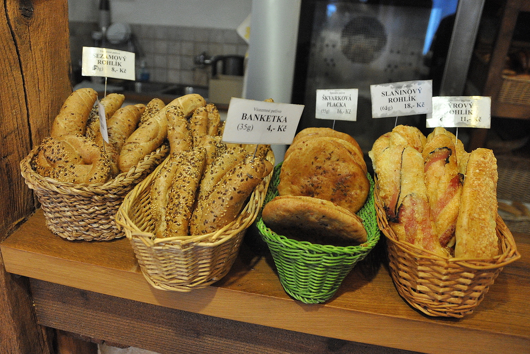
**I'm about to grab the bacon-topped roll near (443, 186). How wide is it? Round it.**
5 cm.

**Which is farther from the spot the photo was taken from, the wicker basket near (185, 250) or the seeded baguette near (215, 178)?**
The seeded baguette.

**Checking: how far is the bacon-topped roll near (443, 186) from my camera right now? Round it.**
69 cm.

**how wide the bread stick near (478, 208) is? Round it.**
5 cm.

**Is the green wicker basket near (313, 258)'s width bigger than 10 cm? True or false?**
True.

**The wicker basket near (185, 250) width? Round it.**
18 cm.

